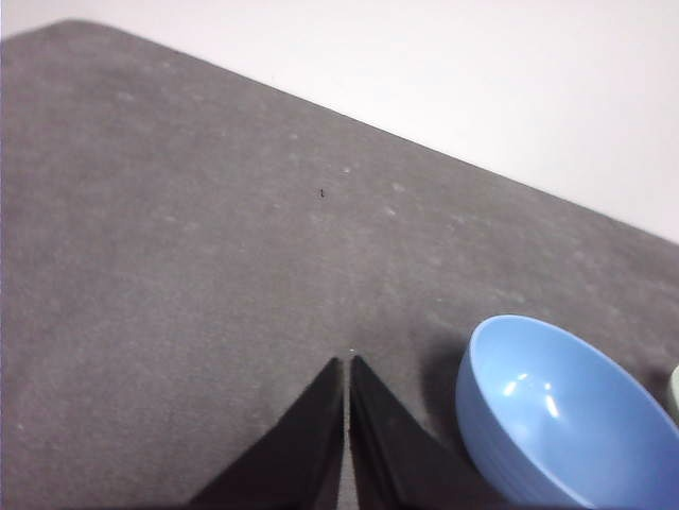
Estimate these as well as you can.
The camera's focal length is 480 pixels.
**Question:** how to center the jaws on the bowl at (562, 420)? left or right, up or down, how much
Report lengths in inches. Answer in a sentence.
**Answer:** Depth aside, aligning with the bowl at (562, 420) needs a move of 5.4 inches right and 5.3 inches down.

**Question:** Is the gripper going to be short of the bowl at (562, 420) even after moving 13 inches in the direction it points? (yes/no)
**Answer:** no

